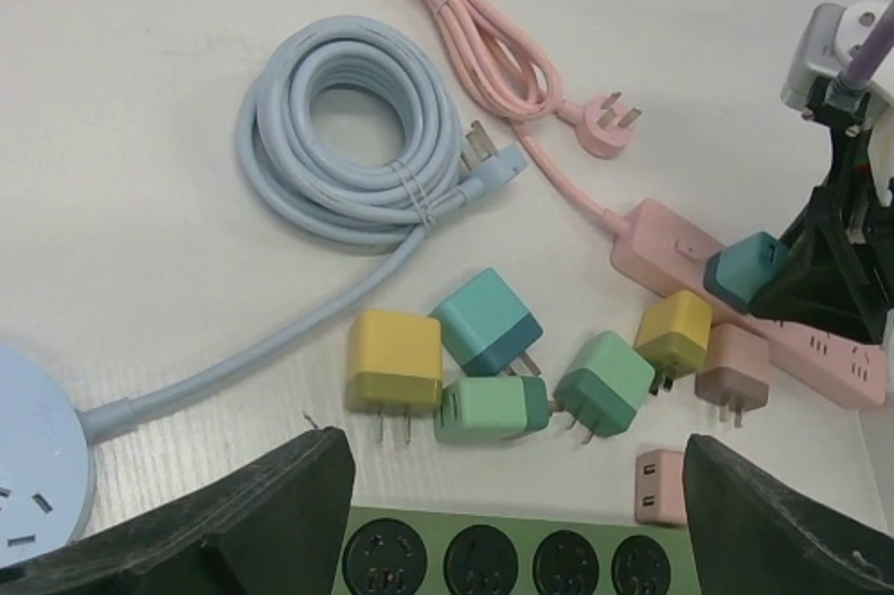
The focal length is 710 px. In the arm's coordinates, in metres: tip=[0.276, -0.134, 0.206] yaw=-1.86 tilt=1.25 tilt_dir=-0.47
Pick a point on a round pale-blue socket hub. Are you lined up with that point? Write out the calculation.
Round pale-blue socket hub: pixel (4, 453)
Spot straight below the gripper: (313, 519)
Gap right in the image ≈ -0.114 m
Gap up in the image ≈ 0.013 m
Image right, in the arm's axes = (cos(yaw), sin(yaw)) = (cos(-1.86), sin(-1.86)) = (-0.285, -0.958)
Image up, in the arm's axes = (-sin(yaw), cos(yaw)) = (0.958, -0.285)
Move = gap right × image right + gap up × image up = -0.114 × (-0.285, -0.958) + 0.013 × (0.958, -0.285) = (0.045, 0.106) m
Goal = tip + move = (0.276, -0.134) + (0.045, 0.106) = (0.321, -0.028) m
Length of the move = √(0.045² + 0.106²) = 0.115 m
Lined up (within 0.02 m)? 0.115 ≥ 0.02, so no
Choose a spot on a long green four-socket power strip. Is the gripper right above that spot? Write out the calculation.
Long green four-socket power strip: pixel (502, 565)
Spot straight below the gripper: (313, 519)
Gap right in the image ≈ 0.080 m
Gap up in the image ≈ -0.018 m
Image right, in the arm's axes = (cos(yaw), sin(yaw)) = (cos(-1.86), sin(-1.86)) = (-0.285, -0.958)
Image up, in the arm's axes = (-sin(yaw), cos(yaw)) = (0.958, -0.285)
Move = gap right × image right + gap up × image up = 0.080 × (-0.285, -0.958) + (-0.018) × (0.958, -0.285) = (-0.040, -0.072) m
Goal = tip + move = (0.276, -0.134) + (-0.040, -0.072) = (0.236, -0.206) m
Length of the move = √((-0.040)² + (-0.072)²) = 0.082 m
Lined up (within 0.02 m)? 0.082 ≥ 0.02, so no
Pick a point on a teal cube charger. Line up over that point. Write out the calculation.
Teal cube charger: pixel (490, 320)
Spot straight below the gripper: (313, 519)
Gap right in the image ≈ 0.070 m
Gap up in the image ≈ 0.100 m
Image right, in the arm's axes = (cos(yaw), sin(yaw)) = (cos(-1.86), sin(-1.86)) = (-0.285, -0.958)
Image up, in the arm's axes = (-sin(yaw), cos(yaw)) = (0.958, -0.285)
Move = gap right × image right + gap up × image up = 0.070 × (-0.285, -0.958) + 0.100 × (0.958, -0.285) = (0.076, -0.096) m
Goal = tip + move = (0.276, -0.134) + (0.076, -0.096) = (0.352, -0.230) m
Length of the move = √(0.076² + (-0.096)²) = 0.122 m
Lined up to begin with (within 0.02 m)? 0.122 ≥ 0.02, so no
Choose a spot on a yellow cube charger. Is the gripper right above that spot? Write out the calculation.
Yellow cube charger: pixel (394, 364)
Spot straight below the gripper: (313, 519)
Gap right in the image ≈ 0.023 m
Gap up in the image ≈ 0.069 m
Image right, in the arm's axes = (cos(yaw), sin(yaw)) = (cos(-1.86), sin(-1.86)) = (-0.285, -0.958)
Image up, in the arm's axes = (-sin(yaw), cos(yaw)) = (0.958, -0.285)
Move = gap right × image right + gap up × image up = 0.023 × (-0.285, -0.958) + 0.069 × (0.958, -0.285) = (0.060, -0.042) m
Goal = tip + move = (0.276, -0.134) + (0.060, -0.042) = (0.336, -0.176) m
Length of the move = √(0.060² + (-0.042)²) = 0.073 m
Lined up (within 0.02 m)? 0.073 ≥ 0.02, so no
